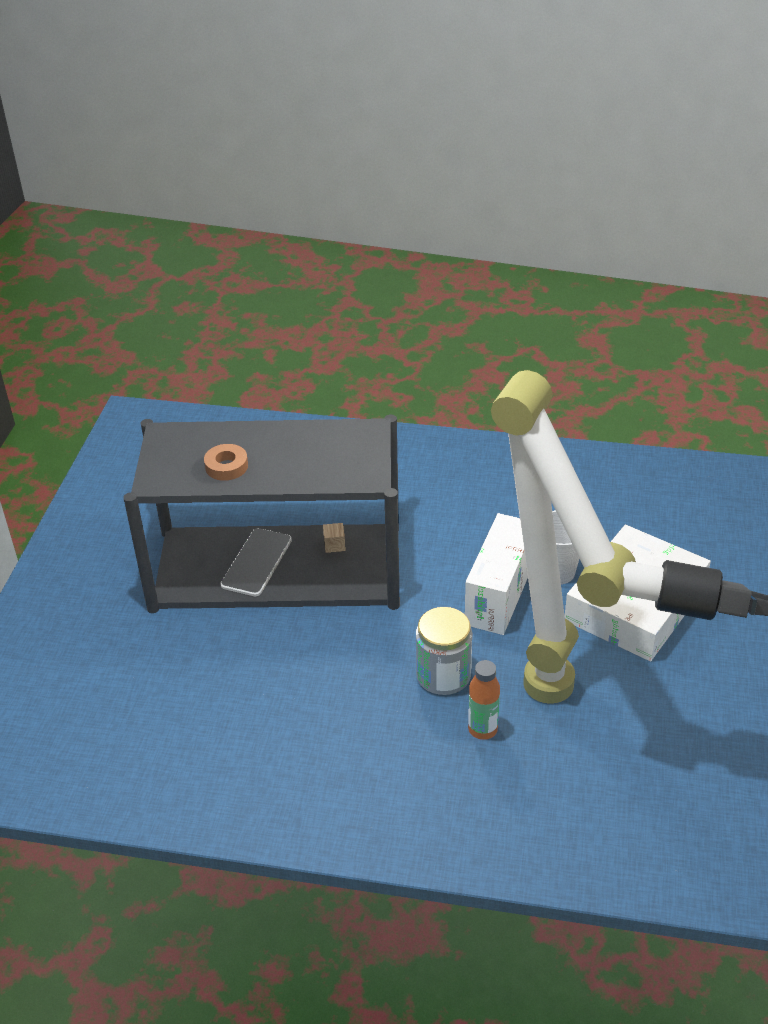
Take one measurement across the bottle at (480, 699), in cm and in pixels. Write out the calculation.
True span ≈ 4.2 cm
Endpoints: (469, 699), (498, 700)
Span in the image = sqrt((498 - 469)^2 + (700 - 699)^2) = 29 px
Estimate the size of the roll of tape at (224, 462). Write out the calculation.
True span ≈ 6.7 cm
Endpoints: (204, 462), (247, 462)
Span in the image = 247 - 204 = 43 px
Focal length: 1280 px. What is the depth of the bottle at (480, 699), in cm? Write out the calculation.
Depth = focal length * true span / span in the image = 1280 * 4.2 / 29 = 185.4 cm
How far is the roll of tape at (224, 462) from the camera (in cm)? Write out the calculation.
Depth = focal length * true span / span in the image = 1280 * 6.7 / 43 = 199.4 cm
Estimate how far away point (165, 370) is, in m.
4.106
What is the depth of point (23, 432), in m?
3.882
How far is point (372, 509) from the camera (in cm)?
230.3
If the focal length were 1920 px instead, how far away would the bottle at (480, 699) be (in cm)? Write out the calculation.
Depth = focal length * true span / span in the image = 1920 * 4.2 / 29 = 278.1 cm
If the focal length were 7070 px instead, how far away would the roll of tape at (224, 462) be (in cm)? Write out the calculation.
Depth = focal length * true span / span in the image = 7070 * 6.7 / 43 = 1101.6 cm
